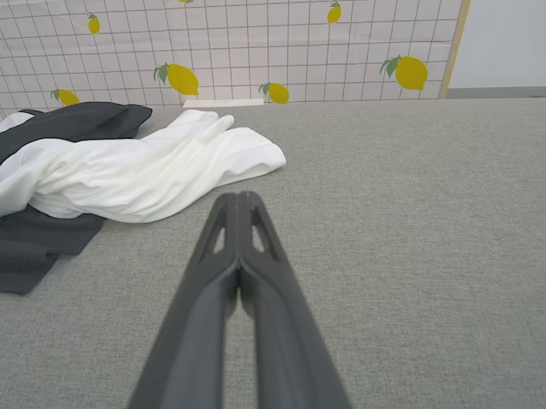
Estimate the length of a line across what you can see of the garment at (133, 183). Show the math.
Real size ≈ 7.1 cm
Edges: (124, 140), (141, 222)
Size in the image = √((141 - 124)² + (222 - 140)²) = 84 px
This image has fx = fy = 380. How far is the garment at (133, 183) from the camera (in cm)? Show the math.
Distance = focal length × real size / size in the image = 380 × 7.1 / 84 = 32.1 cm
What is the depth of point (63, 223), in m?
0.31
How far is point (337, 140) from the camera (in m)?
0.40
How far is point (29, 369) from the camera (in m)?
0.23
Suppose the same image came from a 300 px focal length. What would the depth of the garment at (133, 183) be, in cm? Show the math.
Distance = focal length × real size / size in the image = 300 × 7.1 / 84 = 25.4 cm
